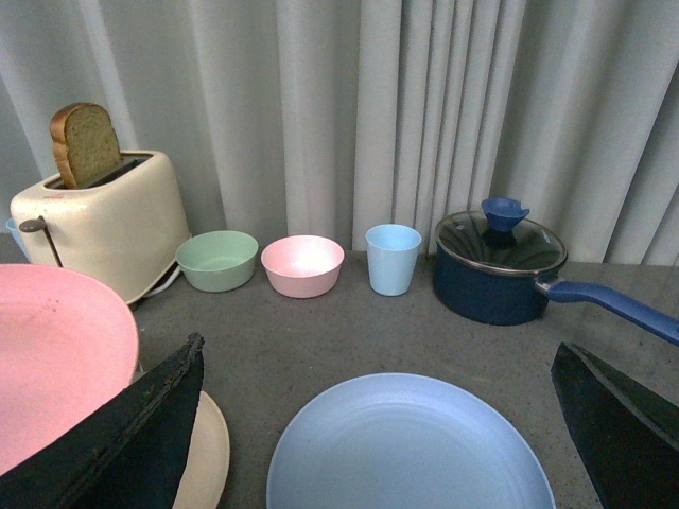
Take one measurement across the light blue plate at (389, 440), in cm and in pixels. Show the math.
Actual size: about 21.3 cm
Opposite edges: (279, 441), (524, 441)
Apparent size = 524 - 279 = 245 px
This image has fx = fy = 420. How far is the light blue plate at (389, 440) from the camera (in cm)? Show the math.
Depth = focal length * actual size / apparent size = 420 * 21.3 / 245 = 36.5 cm
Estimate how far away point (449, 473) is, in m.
0.361
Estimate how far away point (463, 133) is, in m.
0.584
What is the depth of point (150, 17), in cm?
57.3
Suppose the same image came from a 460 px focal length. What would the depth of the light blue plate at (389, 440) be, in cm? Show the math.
Depth = focal length * actual size / apparent size = 460 * 21.3 / 245 = 40.0 cm
